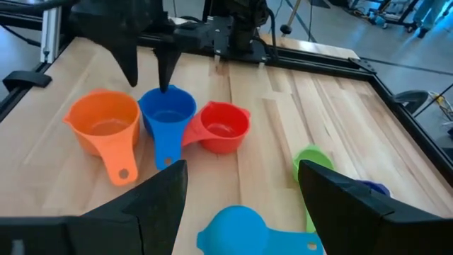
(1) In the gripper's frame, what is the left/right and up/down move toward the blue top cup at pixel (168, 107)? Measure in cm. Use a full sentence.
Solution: To center the blue top cup at pixel (168, 107) on the tool axis, the gripper moves 10.4 cm to the left and 4.3 cm down.
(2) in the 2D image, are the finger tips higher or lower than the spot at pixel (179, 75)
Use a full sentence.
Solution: The finger tips are lower in the 2D image.
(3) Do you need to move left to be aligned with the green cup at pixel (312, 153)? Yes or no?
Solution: no
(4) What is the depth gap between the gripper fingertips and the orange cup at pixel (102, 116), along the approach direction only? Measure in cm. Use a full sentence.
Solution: Counting only the direction the gripper points, the orange cup at pixel (102, 116) is ahead of the jaw tips by 23.1 cm.
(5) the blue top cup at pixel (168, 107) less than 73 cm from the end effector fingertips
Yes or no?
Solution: yes
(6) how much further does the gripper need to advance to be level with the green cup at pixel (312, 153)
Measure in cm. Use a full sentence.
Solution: In the gripper's forward direction, the gap from the tips to the green cup at pixel (312, 153) measures 21.9 cm.
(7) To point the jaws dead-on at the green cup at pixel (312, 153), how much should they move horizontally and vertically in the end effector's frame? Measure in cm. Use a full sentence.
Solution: The in-plane displacement from the gripper axis to the green cup at pixel (312, 153) amounts to 12.3 cm to the right and 10.1 cm down.
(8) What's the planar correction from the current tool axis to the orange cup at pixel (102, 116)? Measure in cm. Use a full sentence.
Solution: In the end effector's frame, pointing the fingers straight at the orange cup at pixel (102, 116) calls for a shift of 19.3 cm to the left and 4.6 cm down.
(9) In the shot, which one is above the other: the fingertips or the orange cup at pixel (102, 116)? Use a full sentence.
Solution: In the shot, the orange cup at pixel (102, 116) is above the fingertips.
